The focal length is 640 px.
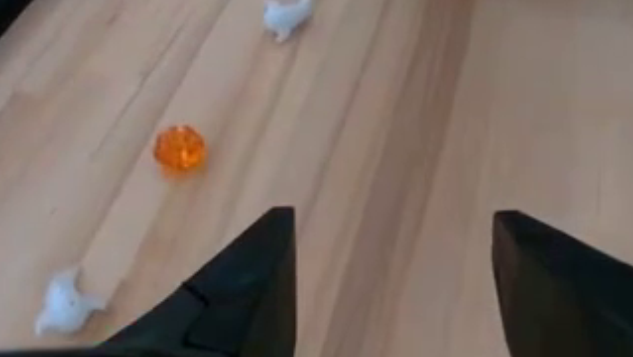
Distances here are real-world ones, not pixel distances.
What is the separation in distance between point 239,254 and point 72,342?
0.674ft

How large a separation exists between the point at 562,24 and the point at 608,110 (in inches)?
2.44

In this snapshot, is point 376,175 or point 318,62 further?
point 318,62

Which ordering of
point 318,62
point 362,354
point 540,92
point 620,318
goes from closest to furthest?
point 620,318 < point 362,354 < point 540,92 < point 318,62

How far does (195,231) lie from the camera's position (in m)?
0.287

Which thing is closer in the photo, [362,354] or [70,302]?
[362,354]

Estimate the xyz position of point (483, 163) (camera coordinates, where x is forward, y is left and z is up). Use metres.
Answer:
(0.283, -0.075, 0.007)

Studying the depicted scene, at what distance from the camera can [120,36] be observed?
0.376 m

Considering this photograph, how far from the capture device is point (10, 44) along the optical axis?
1.272 feet

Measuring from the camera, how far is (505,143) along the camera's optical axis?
0.288 meters

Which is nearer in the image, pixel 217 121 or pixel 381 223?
pixel 381 223

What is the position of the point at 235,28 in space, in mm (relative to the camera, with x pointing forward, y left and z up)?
(365, 46, 85)

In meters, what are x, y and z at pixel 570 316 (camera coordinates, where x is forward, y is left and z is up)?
(0.079, -0.032, -0.017)

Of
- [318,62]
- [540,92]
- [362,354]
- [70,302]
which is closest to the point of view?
[362,354]

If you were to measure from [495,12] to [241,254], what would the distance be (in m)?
0.293

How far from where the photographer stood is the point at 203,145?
0.309m

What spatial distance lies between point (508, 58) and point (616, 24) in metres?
0.062

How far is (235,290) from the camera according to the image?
0.248 ft

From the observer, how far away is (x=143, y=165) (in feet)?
1.030

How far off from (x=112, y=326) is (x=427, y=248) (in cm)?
13.0

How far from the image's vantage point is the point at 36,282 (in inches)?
11.21

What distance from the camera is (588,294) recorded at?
0.076 meters
